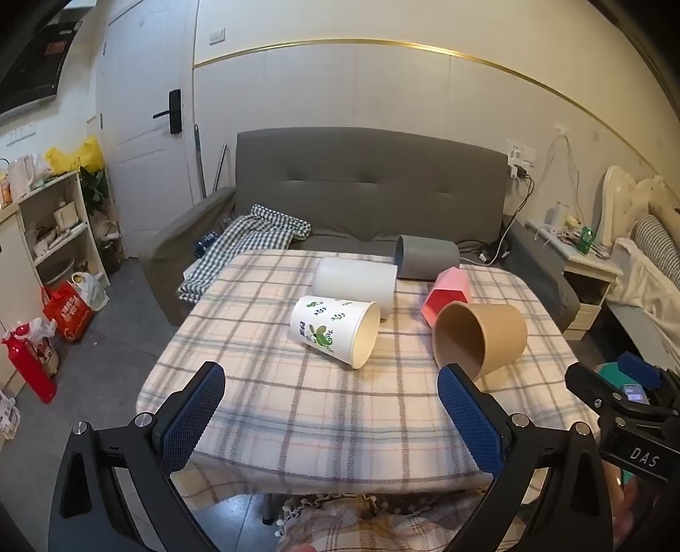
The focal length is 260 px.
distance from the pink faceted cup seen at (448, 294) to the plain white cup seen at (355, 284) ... 11.4 centimetres.
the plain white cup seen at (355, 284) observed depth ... 30.7 centimetres.
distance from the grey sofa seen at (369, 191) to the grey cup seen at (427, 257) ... 64.7 centimetres.
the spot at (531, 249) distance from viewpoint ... 71.7 centimetres.
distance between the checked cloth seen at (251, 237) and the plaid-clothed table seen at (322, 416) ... 75.9 centimetres.
